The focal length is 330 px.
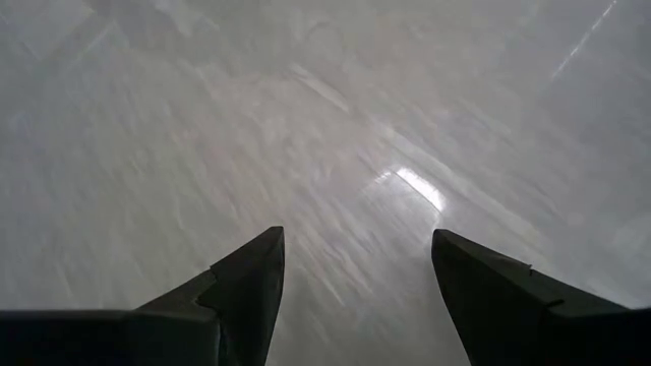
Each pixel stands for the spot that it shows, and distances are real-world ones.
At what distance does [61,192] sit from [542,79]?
255 mm

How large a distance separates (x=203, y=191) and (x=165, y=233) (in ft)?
0.091

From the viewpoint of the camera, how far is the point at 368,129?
0.498 feet

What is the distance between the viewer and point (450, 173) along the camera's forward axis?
5.37 inches

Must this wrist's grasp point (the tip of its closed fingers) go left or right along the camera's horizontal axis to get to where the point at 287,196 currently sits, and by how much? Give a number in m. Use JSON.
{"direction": "left", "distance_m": 0.028}

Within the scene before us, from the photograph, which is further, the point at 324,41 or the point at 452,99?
the point at 324,41

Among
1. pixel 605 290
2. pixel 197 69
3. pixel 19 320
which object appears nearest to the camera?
pixel 19 320

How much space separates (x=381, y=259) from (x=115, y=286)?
0.129 m

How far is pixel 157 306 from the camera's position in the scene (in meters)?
0.058

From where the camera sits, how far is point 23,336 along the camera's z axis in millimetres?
34

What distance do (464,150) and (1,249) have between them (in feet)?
0.825

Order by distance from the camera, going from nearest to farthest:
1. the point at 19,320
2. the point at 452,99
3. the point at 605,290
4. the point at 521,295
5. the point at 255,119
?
the point at 19,320 → the point at 521,295 → the point at 605,290 → the point at 452,99 → the point at 255,119

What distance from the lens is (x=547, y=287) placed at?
6.6 centimetres

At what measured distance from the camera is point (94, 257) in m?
0.167

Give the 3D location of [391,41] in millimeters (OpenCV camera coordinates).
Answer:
(33, -72, 165)

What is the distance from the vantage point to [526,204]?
12.5cm

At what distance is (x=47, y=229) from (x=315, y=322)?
0.162 metres

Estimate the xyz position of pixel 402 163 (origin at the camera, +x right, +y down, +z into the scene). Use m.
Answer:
(0.033, -0.009, 0.143)

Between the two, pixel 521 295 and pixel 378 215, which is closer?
pixel 521 295

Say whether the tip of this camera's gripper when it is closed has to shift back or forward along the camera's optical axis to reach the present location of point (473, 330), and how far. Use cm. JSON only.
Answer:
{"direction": "back", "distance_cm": 2.6}

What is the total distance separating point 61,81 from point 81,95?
0.026m

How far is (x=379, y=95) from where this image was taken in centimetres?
15.6

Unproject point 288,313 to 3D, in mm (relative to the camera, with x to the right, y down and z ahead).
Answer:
(-16, 53, 134)

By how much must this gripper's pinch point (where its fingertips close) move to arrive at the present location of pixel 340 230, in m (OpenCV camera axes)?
(-0.005, 0.001, 0.031)

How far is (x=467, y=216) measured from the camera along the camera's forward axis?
0.129 metres

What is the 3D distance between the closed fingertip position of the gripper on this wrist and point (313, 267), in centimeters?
3.7

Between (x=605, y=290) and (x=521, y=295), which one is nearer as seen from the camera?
(x=521, y=295)
